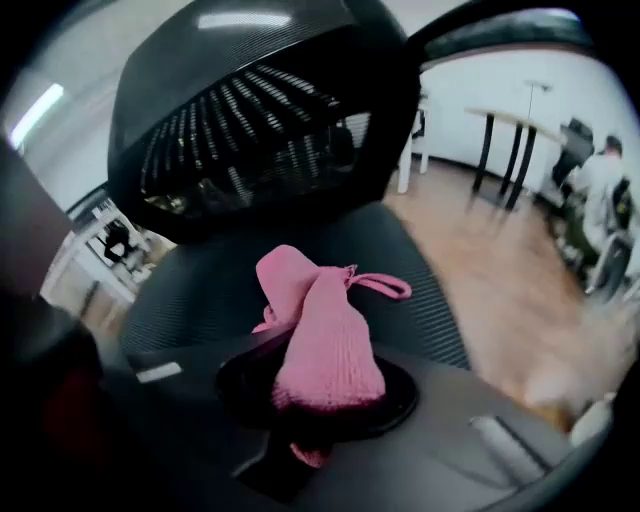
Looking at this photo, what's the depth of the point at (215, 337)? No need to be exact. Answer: about 121 mm
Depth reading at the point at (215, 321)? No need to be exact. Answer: about 130 mm
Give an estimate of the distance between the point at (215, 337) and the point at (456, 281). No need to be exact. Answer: about 820 mm
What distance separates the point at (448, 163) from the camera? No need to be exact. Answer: about 1629 mm
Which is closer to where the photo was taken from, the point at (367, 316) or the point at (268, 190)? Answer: the point at (367, 316)
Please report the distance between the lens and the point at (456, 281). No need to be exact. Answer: about 533 mm
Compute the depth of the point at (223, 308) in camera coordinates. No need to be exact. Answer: about 140 mm
